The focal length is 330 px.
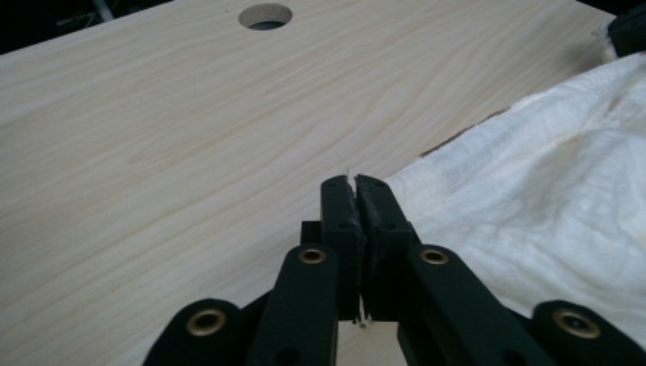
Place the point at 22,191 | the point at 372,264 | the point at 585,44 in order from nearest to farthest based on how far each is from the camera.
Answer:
the point at 372,264, the point at 22,191, the point at 585,44

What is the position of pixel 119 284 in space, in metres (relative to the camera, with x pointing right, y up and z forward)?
(-0.099, -0.049, 0.160)

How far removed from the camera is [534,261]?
0.15m

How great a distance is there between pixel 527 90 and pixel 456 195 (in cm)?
12.7

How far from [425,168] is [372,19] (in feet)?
0.62

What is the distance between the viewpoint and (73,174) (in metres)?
0.20

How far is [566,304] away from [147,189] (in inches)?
7.83

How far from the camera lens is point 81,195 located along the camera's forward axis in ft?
0.62

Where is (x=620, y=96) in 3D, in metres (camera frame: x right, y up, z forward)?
(0.191, 0.056, 0.211)

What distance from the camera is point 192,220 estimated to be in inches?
7.11

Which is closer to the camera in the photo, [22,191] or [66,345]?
[66,345]

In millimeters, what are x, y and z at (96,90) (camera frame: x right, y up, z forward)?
(-169, 69, 245)

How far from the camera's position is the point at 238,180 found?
0.642 feet

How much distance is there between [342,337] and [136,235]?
11.9 cm

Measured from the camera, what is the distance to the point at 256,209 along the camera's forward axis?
0.18m

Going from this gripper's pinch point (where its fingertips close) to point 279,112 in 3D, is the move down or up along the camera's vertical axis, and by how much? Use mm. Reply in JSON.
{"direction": "up", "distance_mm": 57}

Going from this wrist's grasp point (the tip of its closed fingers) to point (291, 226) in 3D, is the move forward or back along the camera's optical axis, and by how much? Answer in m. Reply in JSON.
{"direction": "forward", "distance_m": 0.064}

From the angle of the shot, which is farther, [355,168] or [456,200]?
[355,168]

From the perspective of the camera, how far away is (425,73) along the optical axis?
0.824 ft

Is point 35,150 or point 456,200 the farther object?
point 35,150

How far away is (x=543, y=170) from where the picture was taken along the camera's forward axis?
0.18 m

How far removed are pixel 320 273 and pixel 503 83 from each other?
0.24m

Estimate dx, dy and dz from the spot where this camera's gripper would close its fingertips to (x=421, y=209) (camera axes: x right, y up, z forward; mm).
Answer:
(40, -6, 52)

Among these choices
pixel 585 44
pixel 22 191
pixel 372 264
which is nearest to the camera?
pixel 372 264

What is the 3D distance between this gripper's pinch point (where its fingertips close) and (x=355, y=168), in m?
0.09

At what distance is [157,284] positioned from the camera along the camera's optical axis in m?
0.16

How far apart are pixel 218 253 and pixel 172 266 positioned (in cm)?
2.3
